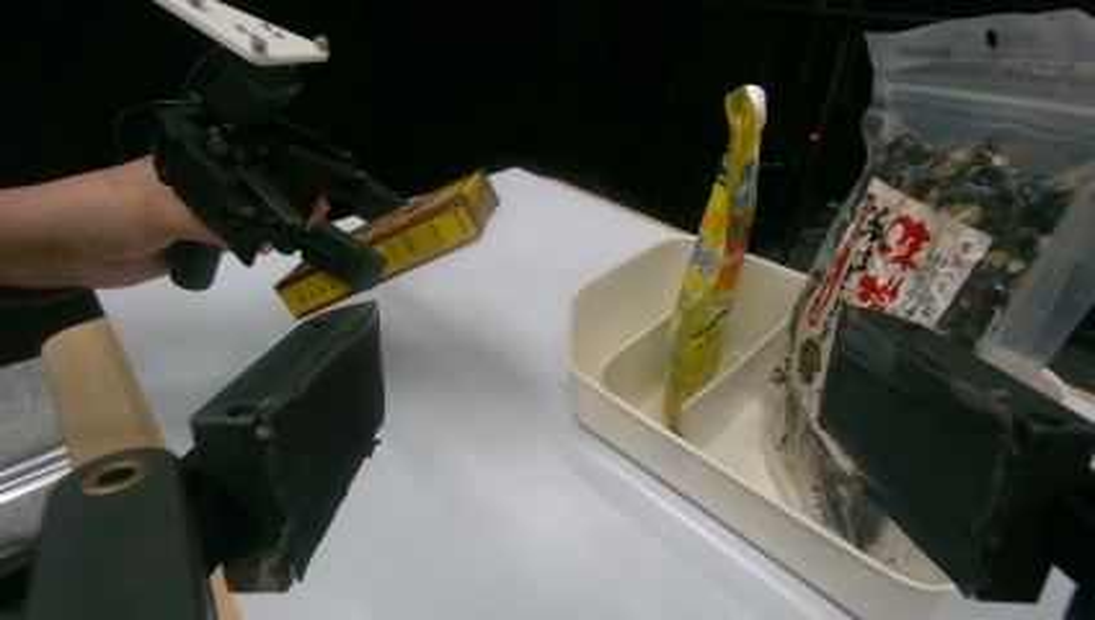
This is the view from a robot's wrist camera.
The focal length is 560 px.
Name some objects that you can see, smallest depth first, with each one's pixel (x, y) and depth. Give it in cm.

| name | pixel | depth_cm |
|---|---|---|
| clear plastic food bag | [969, 218] | 21.1 |
| yellow tube packet | [714, 267] | 29.3 |
| white plastic tray | [618, 319] | 38.2 |

